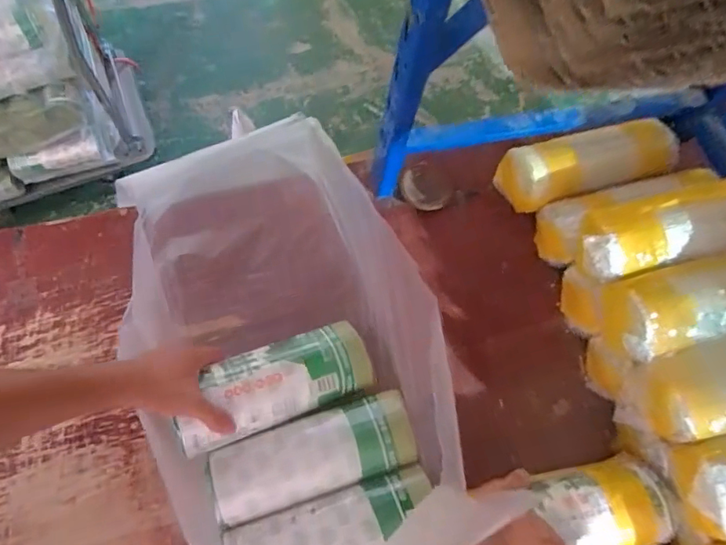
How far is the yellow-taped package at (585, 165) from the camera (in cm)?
74.2
